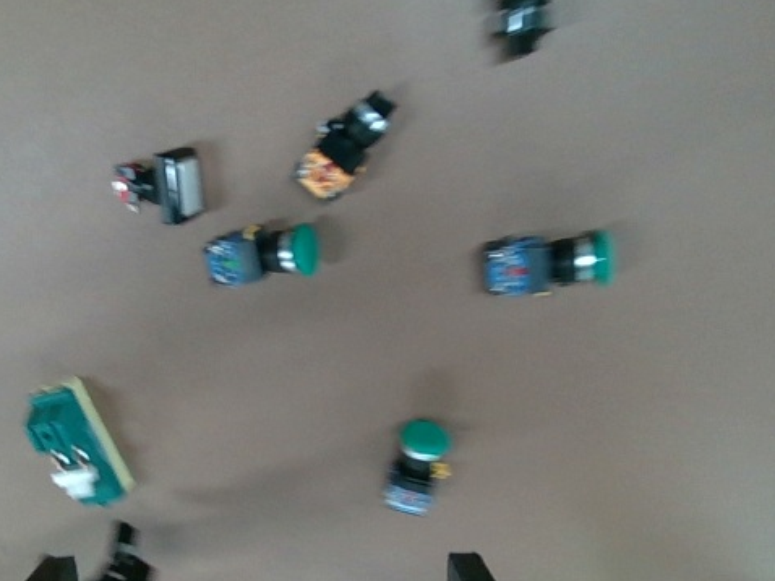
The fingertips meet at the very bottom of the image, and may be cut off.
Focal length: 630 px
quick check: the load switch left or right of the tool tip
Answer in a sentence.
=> To line up with the load switch, the gripper must shift left.
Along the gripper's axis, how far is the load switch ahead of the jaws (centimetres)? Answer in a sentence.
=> Measured along the approach axis, the fingertips are short of the load switch by 38.0 cm.
